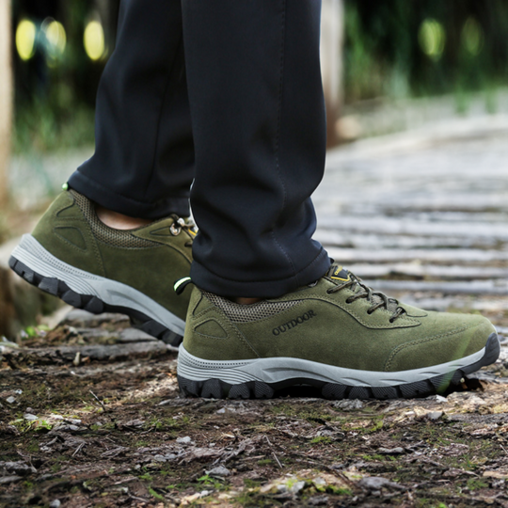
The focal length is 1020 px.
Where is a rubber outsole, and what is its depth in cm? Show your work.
Pixel: (339, 389)
Edges: (183, 395), (497, 358)
Size in the image = sqrt((497 - 183)**2 + (395 - 358)**2) = 316 px
Actual size ~ 29.6 cm
Distance = focal length * actual size / size in the image = 1020 * 29.6 / 316 = 95.5 cm
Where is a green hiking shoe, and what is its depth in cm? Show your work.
Pixel: (327, 344)
Edges: (181, 347), (497, 344)
Size in the image = sqrt((497 - 181)**2 + (347 - 344)**2) = 316 px
Actual size ~ 29.7 cm
Distance = focal length * actual size / size in the image = 1020 * 29.7 / 316 = 95.9 cm
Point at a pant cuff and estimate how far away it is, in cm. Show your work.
Pixel: (260, 286)
Edges: (198, 286), (327, 269)
Size in the image = sqrt((327 - 198)**2 + (286 - 269)**2) = 130 px
Actual size ~ 12.1 cm
Distance = focal length * actual size / size in the image = 1020 * 12.1 / 130 = 94.9 cm
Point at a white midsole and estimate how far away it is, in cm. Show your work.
Pixel: (307, 370)
Edges: (177, 370), (479, 358)
Size in the image = sqrt((479 - 177)**2 + (370 - 358)**2) = 302 px
Actual size ~ 28.3 cm
Distance = focal length * actual size / size in the image = 1020 * 28.3 / 302 = 95.6 cm
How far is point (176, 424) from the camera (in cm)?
89.8
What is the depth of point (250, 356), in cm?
96.1
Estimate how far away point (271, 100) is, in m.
0.896
